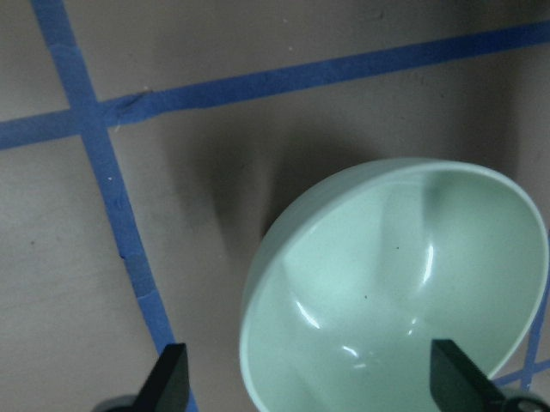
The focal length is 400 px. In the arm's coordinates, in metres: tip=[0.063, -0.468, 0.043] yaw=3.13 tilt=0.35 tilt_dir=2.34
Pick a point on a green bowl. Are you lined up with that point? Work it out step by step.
Green bowl: at (400, 253)
Spot straight below the gripper: (283, 302)
Error right in the image ≈ 0.066 m
Error up in the image ≈ 0.012 m
Image right, in the arm's axes = (cos(yaw), sin(yaw)) = (cos(3.13), sin(3.13)) = (-1.000, 0.012)
Image up, in the arm's axes = (-sin(yaw), cos(yaw)) = (-0.012, -1.000)
Move = error right · image right + error up · image up = 0.066 · (-1.000, 0.012) + 0.012 · (-0.012, -1.000) = (-0.066, -0.011) m
Goal = tip + move = (0.063, -0.468) + (-0.066, -0.011) = (-0.003, -0.479) m
Length of the move = √((-0.066)² + (-0.011)²) = 0.067 m
Lined up (within 0.02 m)? 0.067 ≥ 0.02, so no
